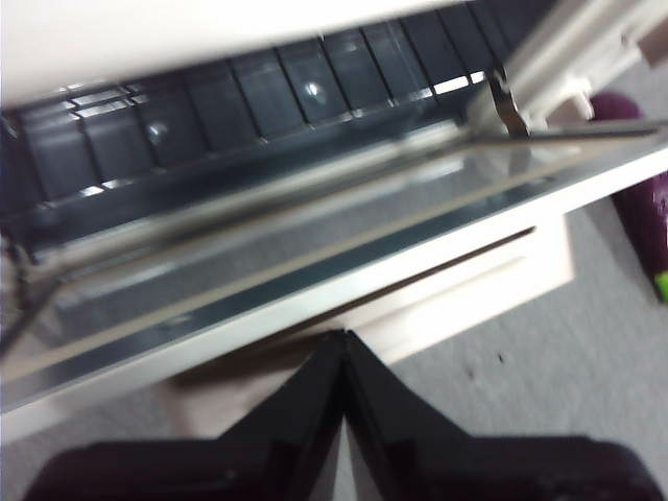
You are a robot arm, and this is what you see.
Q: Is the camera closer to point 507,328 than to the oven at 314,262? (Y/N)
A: N
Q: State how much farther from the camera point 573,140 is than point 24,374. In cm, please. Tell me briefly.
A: Approximately 6.5 cm.
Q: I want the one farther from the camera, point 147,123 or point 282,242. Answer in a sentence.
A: I think point 147,123.
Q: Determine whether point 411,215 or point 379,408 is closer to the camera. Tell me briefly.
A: Point 379,408.
